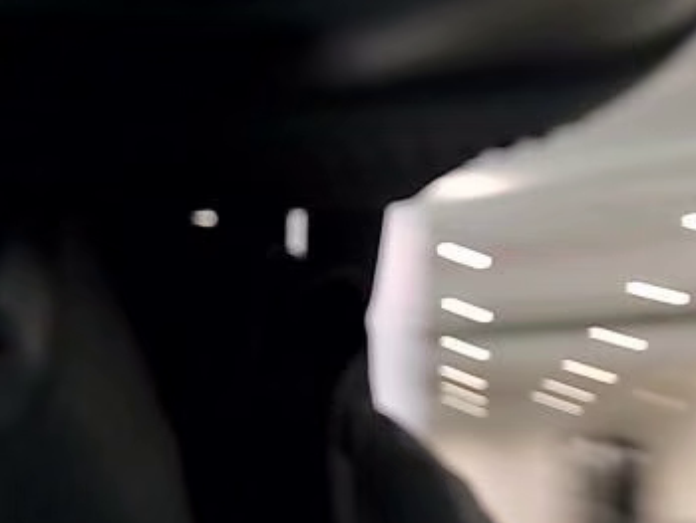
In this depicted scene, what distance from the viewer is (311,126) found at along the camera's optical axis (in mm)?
64

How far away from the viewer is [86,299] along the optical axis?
60mm

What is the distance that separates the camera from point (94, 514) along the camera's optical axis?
59 millimetres

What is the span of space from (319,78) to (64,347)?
0.036 m

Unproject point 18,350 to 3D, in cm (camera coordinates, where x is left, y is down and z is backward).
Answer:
(3.1, 0.8, -5.2)

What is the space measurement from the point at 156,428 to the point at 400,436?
3.6cm

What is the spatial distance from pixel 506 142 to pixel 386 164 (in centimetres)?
1.3

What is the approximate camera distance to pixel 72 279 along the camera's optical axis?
5.9 cm

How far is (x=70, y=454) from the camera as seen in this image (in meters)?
0.057

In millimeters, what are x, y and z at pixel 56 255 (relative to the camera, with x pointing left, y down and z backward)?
(30, -1, -58)

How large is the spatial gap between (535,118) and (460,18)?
14 millimetres

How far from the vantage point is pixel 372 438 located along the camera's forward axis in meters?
0.083

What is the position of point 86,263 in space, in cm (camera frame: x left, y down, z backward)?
(2.8, 0.0, -6.1)

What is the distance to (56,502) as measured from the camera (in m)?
0.057

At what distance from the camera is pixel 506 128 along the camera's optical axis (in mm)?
69

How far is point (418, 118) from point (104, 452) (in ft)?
0.158

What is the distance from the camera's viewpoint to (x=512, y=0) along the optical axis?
2.40 inches

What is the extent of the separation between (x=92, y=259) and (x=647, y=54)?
0.060 meters
